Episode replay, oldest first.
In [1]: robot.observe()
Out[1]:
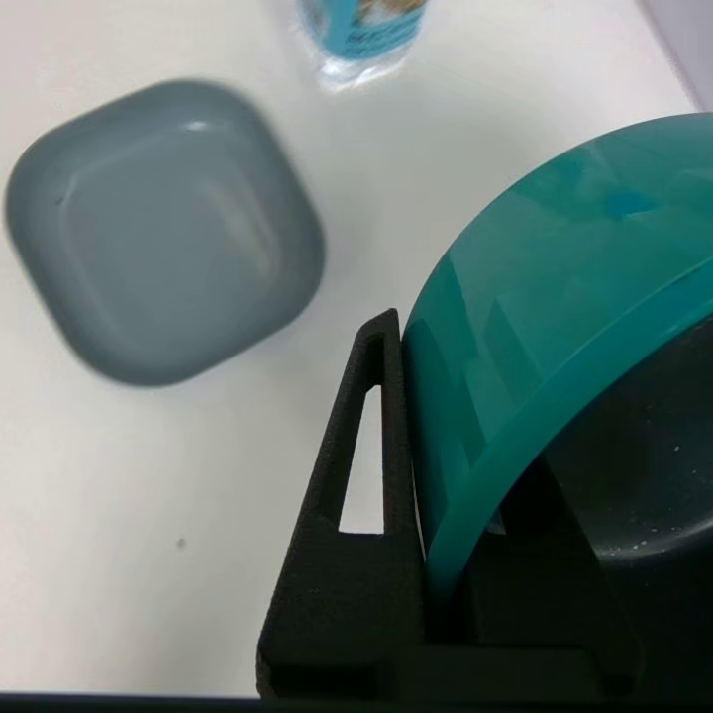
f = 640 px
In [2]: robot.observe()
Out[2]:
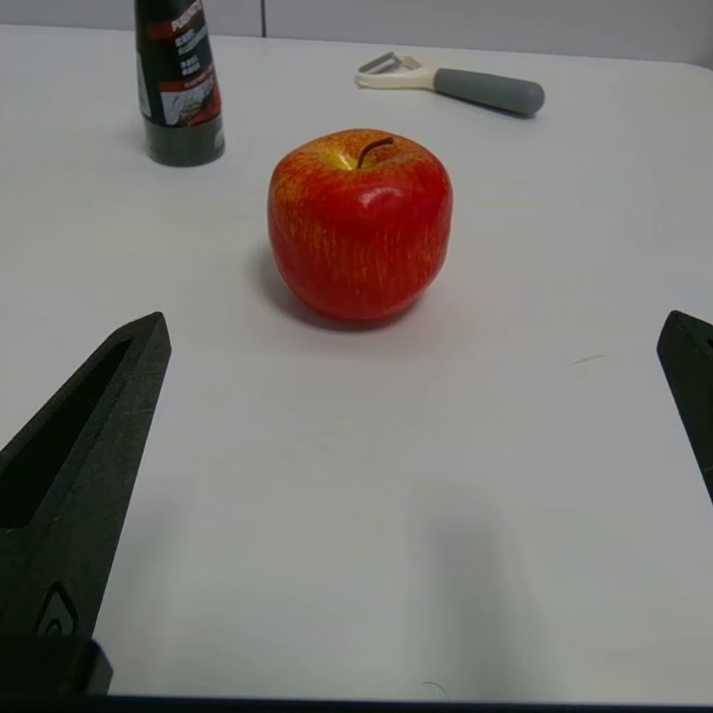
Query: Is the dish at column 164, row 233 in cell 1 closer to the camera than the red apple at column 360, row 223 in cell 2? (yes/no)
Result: No.
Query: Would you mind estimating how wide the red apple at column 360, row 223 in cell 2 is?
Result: Approximately 2.9 in.
